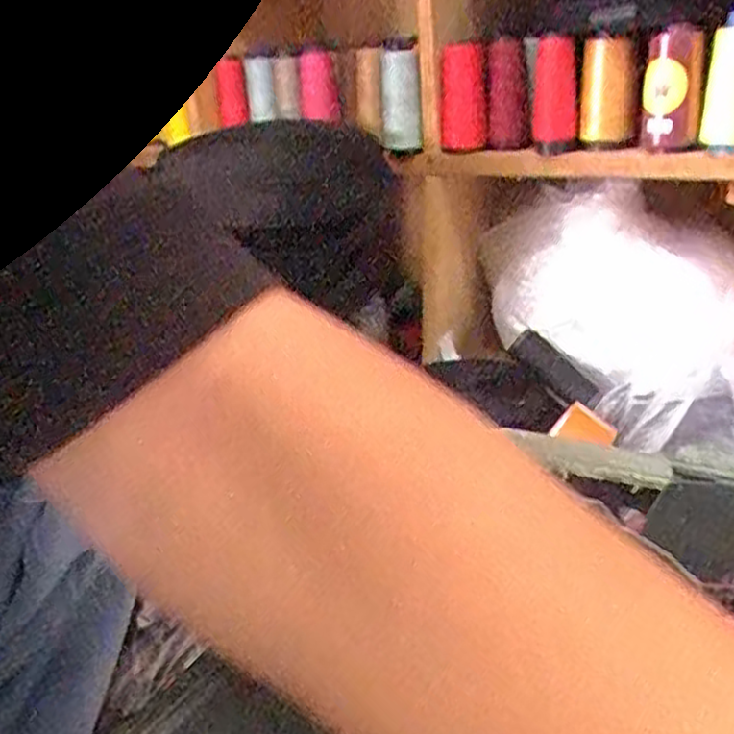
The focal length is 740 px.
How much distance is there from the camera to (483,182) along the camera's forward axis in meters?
0.820

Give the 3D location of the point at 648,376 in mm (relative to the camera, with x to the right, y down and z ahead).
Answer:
(300, 10, 794)

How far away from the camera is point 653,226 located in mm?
773

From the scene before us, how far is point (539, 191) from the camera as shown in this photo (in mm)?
792

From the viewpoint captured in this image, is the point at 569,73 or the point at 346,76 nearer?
the point at 569,73

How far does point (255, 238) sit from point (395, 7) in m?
0.347

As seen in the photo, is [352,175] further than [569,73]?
Yes

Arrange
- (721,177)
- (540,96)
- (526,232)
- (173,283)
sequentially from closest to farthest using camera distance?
(721,177), (540,96), (526,232), (173,283)

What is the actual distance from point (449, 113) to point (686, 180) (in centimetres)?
25.9

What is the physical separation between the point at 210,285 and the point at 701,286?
62.3 cm

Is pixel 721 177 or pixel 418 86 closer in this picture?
pixel 721 177

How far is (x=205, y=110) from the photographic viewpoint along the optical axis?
0.978 metres

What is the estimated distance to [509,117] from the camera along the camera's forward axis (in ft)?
2.553

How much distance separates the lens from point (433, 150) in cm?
81.4

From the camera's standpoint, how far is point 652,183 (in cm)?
72.9

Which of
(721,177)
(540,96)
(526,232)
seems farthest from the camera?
(526,232)

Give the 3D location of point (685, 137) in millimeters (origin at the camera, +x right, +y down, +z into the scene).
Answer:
(305, -220, 712)

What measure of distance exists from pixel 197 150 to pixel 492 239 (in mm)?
424

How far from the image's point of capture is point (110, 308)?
106.5cm

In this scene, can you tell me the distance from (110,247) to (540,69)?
633 millimetres

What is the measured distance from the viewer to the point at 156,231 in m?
1.039

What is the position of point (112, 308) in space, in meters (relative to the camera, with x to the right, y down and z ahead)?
(-0.364, -0.083, 1.065)

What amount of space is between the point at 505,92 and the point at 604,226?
0.570 feet
